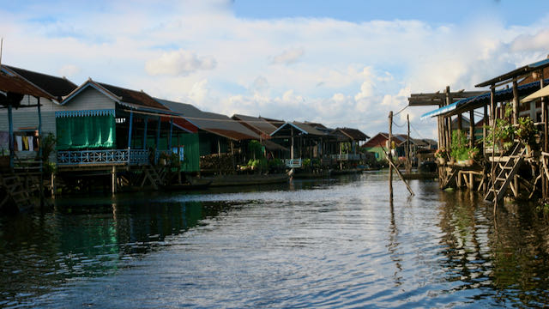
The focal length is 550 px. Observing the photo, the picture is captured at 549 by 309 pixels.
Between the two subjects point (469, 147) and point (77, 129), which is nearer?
point (469, 147)

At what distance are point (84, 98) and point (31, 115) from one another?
342cm

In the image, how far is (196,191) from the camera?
3569 centimetres

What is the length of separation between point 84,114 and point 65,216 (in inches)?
523

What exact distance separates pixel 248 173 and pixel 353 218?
91.9 ft

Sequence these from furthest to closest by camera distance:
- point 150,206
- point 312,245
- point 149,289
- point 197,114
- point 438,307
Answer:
point 197,114
point 150,206
point 312,245
point 149,289
point 438,307

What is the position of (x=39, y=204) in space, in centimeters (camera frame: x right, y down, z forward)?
(-1084, 232, 2525)

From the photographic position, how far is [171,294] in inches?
348

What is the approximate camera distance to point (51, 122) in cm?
3300

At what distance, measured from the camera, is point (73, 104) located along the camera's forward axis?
108 feet

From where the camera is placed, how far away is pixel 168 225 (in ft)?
58.6

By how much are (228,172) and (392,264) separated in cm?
3368

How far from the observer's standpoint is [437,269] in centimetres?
1002

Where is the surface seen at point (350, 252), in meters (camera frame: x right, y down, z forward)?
(1.67, 2.16, 12.03)

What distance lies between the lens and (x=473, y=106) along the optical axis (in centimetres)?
2542

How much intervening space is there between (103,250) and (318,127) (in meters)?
56.8

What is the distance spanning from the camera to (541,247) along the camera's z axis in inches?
445

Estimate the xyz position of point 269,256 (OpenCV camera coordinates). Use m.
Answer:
(-0.10, 2.21, 11.89)

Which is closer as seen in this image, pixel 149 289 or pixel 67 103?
pixel 149 289

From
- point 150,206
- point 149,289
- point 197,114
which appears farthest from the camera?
point 197,114

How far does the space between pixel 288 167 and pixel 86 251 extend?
137 feet

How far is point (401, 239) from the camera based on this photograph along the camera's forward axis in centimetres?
1364

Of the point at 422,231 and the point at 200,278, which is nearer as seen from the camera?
the point at 200,278
